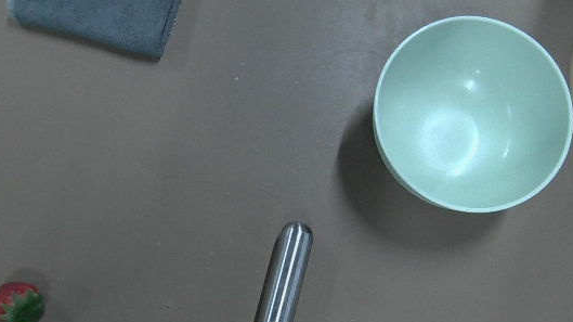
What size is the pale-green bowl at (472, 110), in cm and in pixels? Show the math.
Real size ≈ 13.1 cm
Edge pixels: (374, 114), (572, 114)
Apparent size = 572 - 374 = 198 px
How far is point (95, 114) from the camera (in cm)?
38.2
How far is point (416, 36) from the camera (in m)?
0.337
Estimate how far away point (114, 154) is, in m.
0.379
